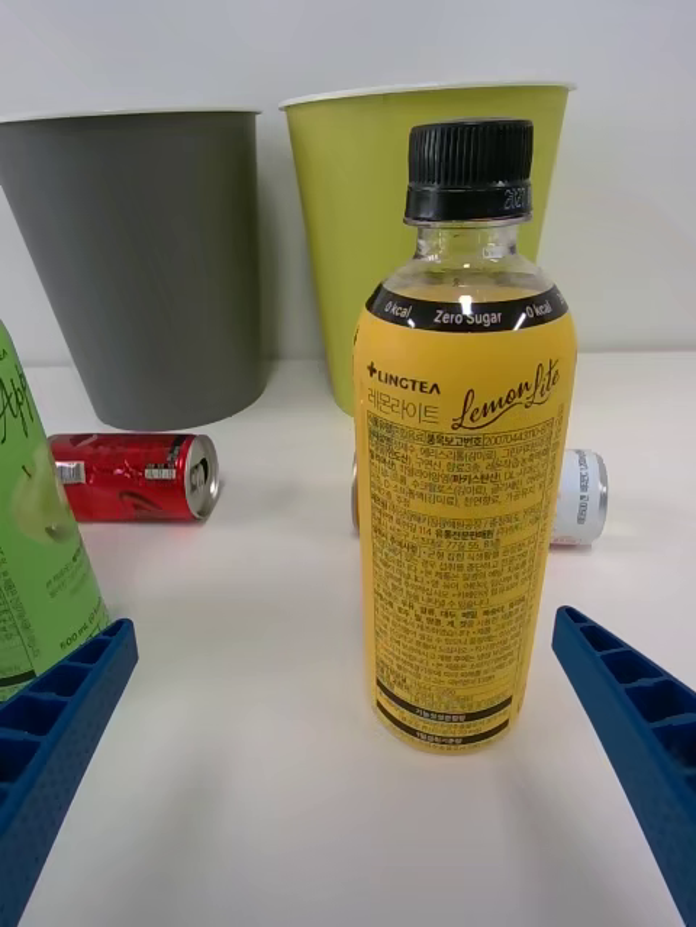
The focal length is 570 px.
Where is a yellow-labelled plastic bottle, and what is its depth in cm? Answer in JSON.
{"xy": [461, 478], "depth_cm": 14.9}
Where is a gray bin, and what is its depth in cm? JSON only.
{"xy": [152, 277], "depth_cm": 40.7}
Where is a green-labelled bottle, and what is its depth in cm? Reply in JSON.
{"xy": [32, 535], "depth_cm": 21.2}
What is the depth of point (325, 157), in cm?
36.9
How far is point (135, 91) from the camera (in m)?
0.473
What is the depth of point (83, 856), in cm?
19.3
